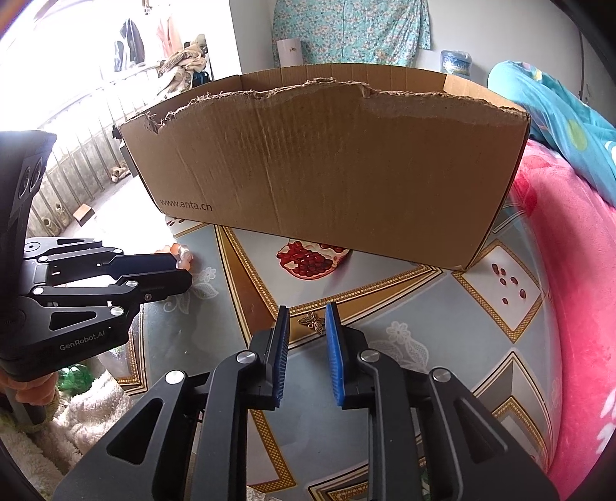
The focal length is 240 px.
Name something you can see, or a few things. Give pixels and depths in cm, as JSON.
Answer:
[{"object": "small bronze butterfly charm", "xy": [314, 322], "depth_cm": 13.5}]

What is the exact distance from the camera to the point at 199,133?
0.429 ft

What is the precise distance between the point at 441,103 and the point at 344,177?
66 millimetres

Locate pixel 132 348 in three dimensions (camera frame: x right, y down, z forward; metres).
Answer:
(-0.124, 0.067, 0.127)

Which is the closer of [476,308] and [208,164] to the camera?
[476,308]

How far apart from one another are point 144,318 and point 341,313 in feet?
0.47

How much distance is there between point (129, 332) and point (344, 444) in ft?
0.54

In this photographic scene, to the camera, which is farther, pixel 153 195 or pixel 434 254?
pixel 153 195

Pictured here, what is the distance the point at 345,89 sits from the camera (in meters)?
0.09

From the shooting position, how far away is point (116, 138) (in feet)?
4.38

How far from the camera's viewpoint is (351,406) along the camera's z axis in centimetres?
6.6

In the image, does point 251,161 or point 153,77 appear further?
point 153,77

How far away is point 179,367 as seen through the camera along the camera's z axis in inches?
4.70

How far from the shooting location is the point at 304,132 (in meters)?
0.11

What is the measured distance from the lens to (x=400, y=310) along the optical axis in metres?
0.13

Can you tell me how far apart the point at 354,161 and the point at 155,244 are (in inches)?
7.77

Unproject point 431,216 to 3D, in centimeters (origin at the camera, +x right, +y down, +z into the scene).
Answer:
(7.2, -2.2, 12.1)

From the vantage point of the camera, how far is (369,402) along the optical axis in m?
0.07
